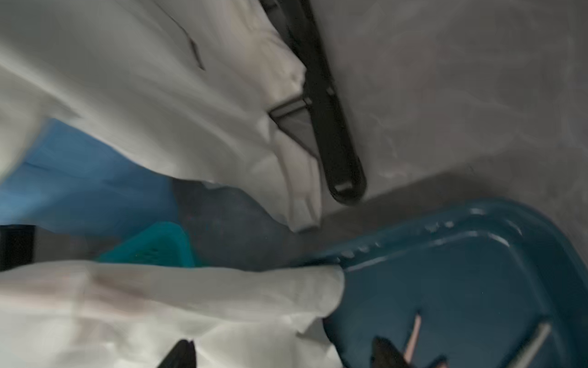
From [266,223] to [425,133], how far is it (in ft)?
0.646

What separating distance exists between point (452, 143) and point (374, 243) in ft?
0.406

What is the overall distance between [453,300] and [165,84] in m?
0.300

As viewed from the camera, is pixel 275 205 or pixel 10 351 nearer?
pixel 10 351

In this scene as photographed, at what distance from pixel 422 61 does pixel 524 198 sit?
164 millimetres

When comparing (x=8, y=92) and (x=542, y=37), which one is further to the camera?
(x=542, y=37)

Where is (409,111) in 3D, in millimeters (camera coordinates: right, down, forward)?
(124, -73, 341)

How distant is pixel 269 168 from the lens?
0.355 meters

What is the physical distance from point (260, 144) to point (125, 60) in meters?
0.167

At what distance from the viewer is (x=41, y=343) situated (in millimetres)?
175

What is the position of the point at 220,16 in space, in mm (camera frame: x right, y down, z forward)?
(-88, -187, 360)

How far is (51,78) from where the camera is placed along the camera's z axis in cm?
13.6

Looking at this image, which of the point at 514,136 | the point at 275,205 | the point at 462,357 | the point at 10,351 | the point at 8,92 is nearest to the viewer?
the point at 8,92

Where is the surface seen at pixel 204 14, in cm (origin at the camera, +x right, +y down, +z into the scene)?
(-10.3, -18.1, 34.5)

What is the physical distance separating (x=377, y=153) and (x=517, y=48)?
16.2cm

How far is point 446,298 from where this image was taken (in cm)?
29.1

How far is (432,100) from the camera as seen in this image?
13.17 inches

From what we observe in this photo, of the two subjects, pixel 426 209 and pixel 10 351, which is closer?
pixel 10 351

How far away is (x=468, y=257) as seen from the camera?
29.2cm

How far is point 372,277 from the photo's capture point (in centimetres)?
31.6

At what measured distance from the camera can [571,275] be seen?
0.752 ft

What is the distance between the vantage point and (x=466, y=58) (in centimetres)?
33.2

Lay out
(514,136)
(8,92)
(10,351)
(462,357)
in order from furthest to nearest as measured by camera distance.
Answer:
(514,136)
(462,357)
(10,351)
(8,92)
